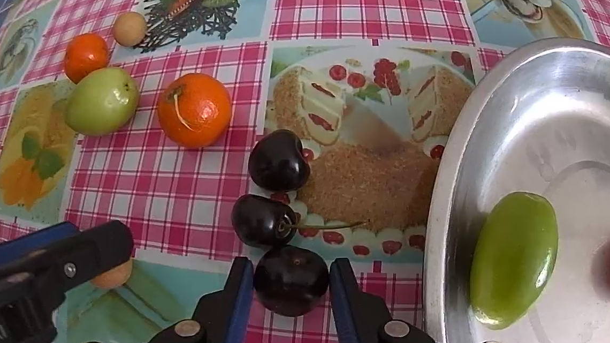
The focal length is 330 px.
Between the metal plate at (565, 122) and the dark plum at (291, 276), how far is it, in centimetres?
Roughly 16.9cm.
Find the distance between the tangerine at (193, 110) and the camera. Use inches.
Roughly 5.6in.
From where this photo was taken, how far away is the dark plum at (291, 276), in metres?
Roughly 0.118m.
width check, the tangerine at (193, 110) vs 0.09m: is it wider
Nope.
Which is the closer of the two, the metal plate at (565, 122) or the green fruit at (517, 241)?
The green fruit.
